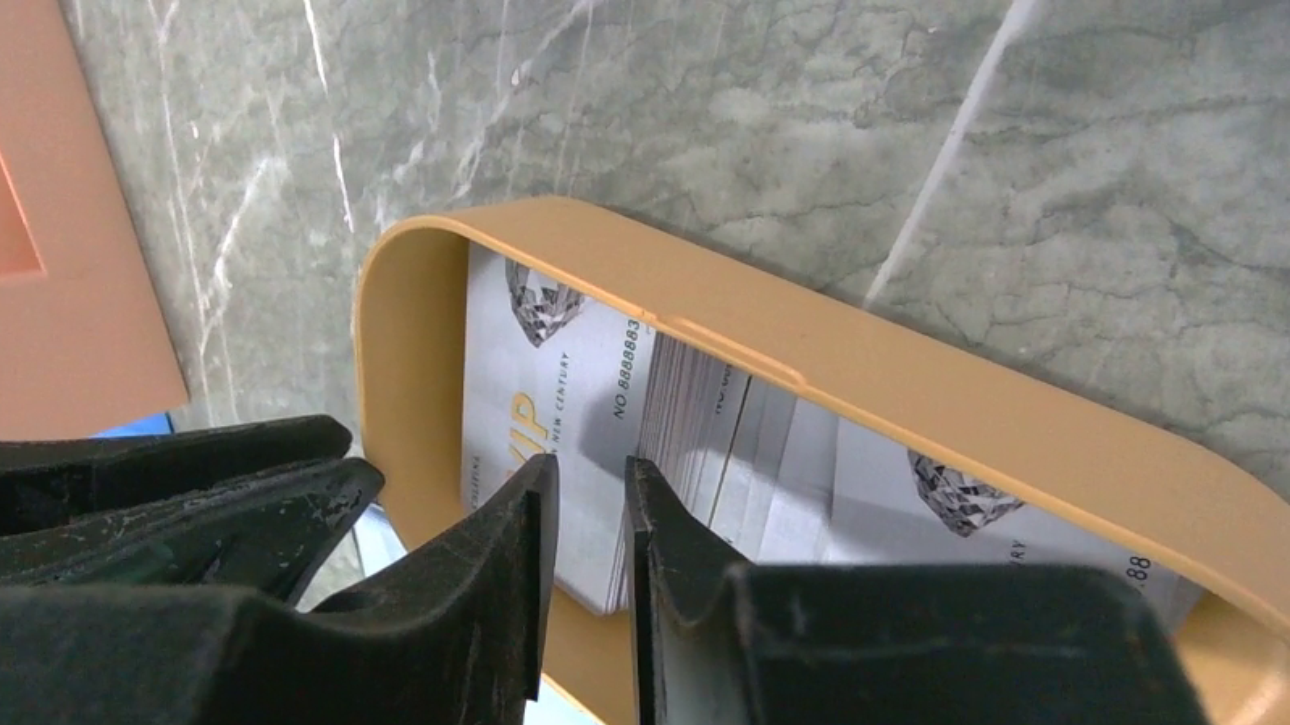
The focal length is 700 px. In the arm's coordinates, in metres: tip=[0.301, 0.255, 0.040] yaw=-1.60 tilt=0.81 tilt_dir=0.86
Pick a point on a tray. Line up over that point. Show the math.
Tray: at (1097, 467)
Going straight down, the gripper lands at: (605, 463)
Error right in the image ≈ 0.085 m
Error up in the image ≈ 0.028 m
Image right, in the arm's axes = (cos(yaw), sin(yaw)) = (cos(-1.60), sin(-1.60)) = (-0.029, -1.000)
Image up, in the arm's axes = (-sin(yaw), cos(yaw)) = (1.000, -0.029)
Move = error right × image right + error up × image up = 0.085 × (-0.029, -1.000) + 0.028 × (1.000, -0.029) = (0.026, -0.086) m
Goal = tip + move = (0.301, 0.255) + (0.026, -0.086) = (0.327, 0.169) m
Distance to move = √(0.026² + (-0.086)²) = 0.090 m
Lined up before the move (within 0.02 m)? 0.090 ≥ 0.02, so no
